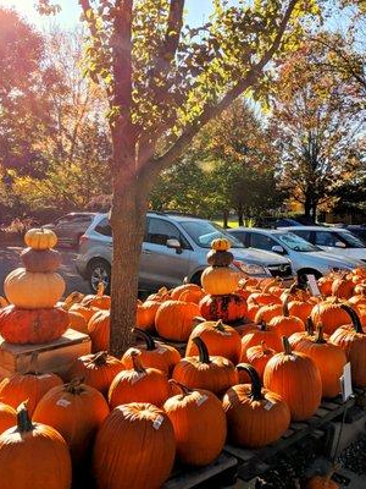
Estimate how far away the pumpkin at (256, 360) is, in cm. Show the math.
Edge pixels: (265, 343), (243, 381)
Actual size ≈ 29.9 cm
Size in pixels = √((265 − 243)² + (381 − 343)²) = 44 px
Focal length ≈ 520 px
Distance from the camera = focal length × actual size / size in pixels = 520 × 29.9 / 44 = 353.4 cm
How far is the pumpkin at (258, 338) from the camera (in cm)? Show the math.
Edge pixels: (241, 341), (281, 341)
Actual size ≈ 30.3 cm
Size in pixels = 281 − 241 = 40 px
Distance from the camera = focal length × actual size / size in pixels = 520 × 30.3 / 40 = 393.9 cm
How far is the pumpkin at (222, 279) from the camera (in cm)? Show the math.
Edge pixels: (200, 279), (239, 279)
Actual size ≈ 35.4 cm
Size in pixels = 239 − 200 = 39 px
Distance from the camera = focal length × actual size / size in pixels = 520 × 35.4 / 39 = 472.0 cm
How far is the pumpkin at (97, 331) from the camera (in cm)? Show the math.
Edge pixels: (99, 310), (99, 351)
Actual size ≈ 33.1 cm
Size in pixels = 351 − 310 = 41 px
Distance from the camera = focal length × actual size / size in pixels = 520 × 33.1 / 41 = 419.8 cm
